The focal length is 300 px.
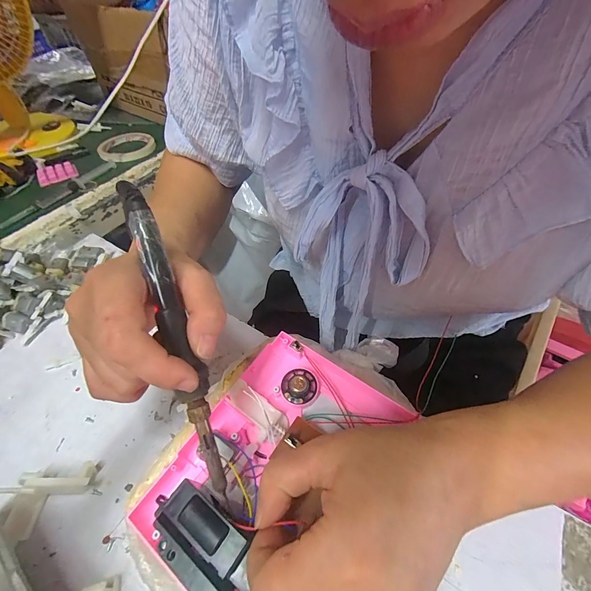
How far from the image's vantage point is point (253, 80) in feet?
0.765

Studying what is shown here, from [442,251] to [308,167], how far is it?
11.8 cm

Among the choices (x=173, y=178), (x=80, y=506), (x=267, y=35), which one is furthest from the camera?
(x=173, y=178)

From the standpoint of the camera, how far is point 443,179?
7.45 inches

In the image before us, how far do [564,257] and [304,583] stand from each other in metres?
0.234

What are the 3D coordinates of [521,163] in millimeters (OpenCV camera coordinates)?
(124, -72, 167)

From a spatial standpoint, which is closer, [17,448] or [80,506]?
[80,506]

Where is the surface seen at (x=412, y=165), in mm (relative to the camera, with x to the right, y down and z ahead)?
(76, -85, 198)

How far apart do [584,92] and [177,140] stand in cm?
32.6

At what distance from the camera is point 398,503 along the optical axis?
13.5 centimetres

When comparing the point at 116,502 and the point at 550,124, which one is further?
the point at 116,502

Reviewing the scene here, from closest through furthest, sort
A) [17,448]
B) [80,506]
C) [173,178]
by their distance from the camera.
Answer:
[80,506], [17,448], [173,178]

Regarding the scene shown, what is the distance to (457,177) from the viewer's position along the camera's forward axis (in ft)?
0.604

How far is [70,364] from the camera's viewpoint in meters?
0.299

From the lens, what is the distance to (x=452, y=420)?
0.172 m

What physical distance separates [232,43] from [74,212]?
1.156 feet

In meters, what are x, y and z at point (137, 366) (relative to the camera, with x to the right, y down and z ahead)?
(-0.076, 0.035, 0.148)

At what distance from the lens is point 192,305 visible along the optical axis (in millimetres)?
180

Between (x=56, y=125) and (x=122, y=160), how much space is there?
0.646ft

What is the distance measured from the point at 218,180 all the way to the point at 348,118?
0.671 ft

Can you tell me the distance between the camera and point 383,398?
23.8 centimetres

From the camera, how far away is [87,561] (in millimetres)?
208

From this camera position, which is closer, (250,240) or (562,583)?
(562,583)
